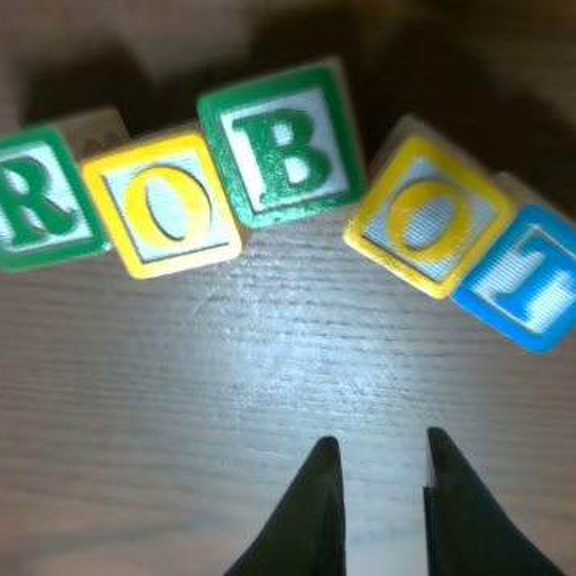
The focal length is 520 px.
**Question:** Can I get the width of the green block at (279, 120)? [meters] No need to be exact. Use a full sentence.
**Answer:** For the green block at (279, 120), the width is 0.03 meters.

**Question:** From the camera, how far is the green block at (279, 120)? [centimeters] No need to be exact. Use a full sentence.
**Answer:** The distance between the lens and the green block at (279, 120) is 11 centimeters.

